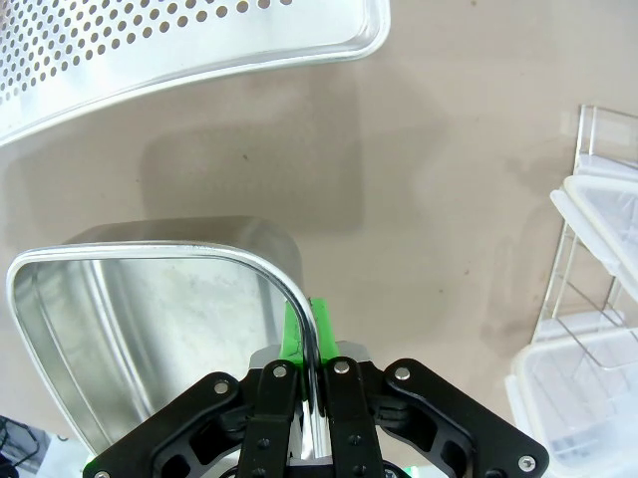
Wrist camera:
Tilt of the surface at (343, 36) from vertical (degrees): 89
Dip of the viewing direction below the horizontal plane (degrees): 67
